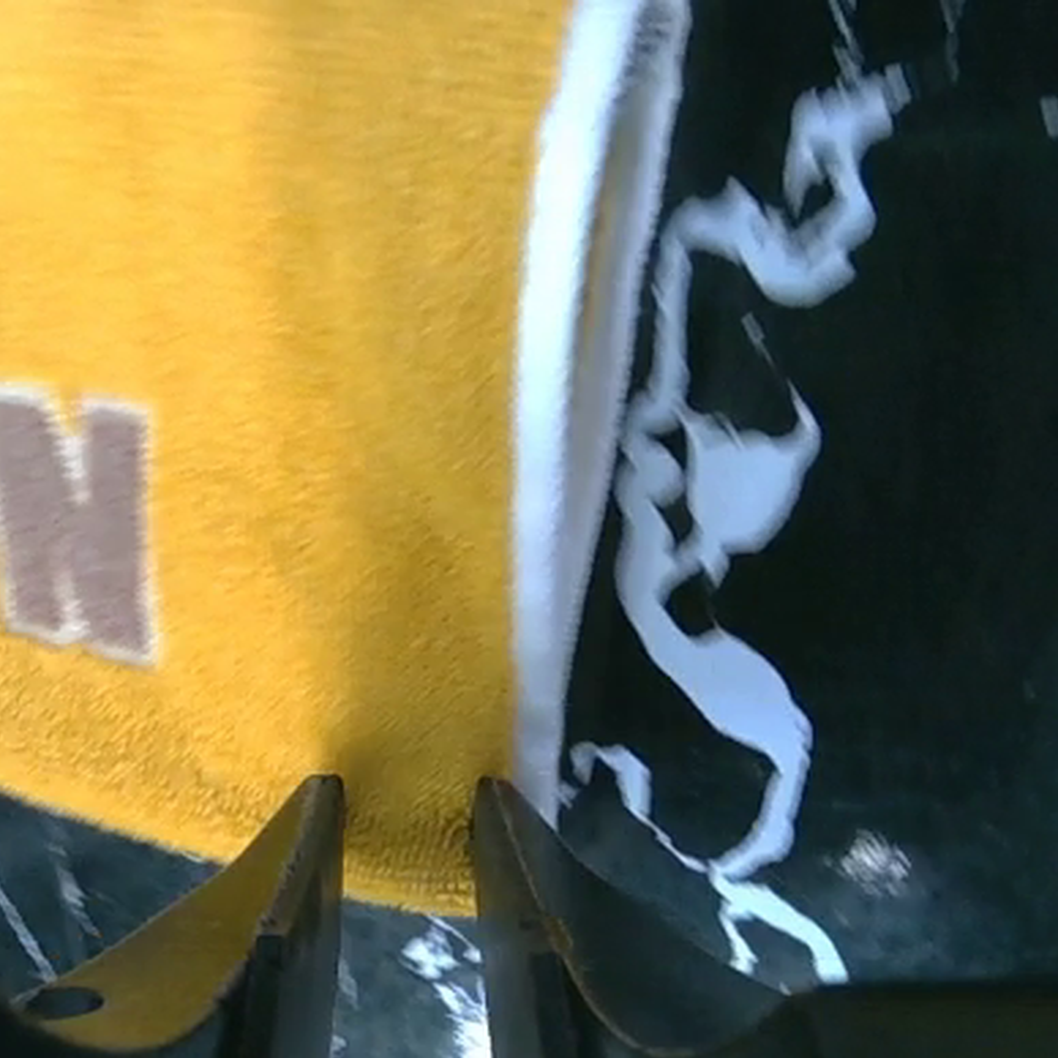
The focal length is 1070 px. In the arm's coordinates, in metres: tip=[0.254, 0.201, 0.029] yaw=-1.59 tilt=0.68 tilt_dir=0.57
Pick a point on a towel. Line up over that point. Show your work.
Towel: at (85, 402)
Where the gripper would land: (418, 794)
Error right in the picture ≈ -0.046 m
Error up in the picture ≈ 0.054 m
Picture right, in the arm's axes = (cos(yaw), sin(yaw)) = (cos(-1.59), sin(-1.59)) = (-0.019, -1.000)
Picture up, in the arm's axes = (-sin(yaw), cos(yaw)) = (1.000, -0.019)
Move = error right × picture right + error up × picture up = -0.046 × (-0.019, -1.000) + 0.054 × (1.000, -0.019) = (0.055, 0.045) m
New position = tip + move = (0.254, 0.201) + (0.055, 0.045) = (0.309, 0.246) m
Distance to move = √(0.055² + 0.045²) = 0.071 m
Already lined up (within 0.02 m)? 0.071 ≥ 0.02, so no
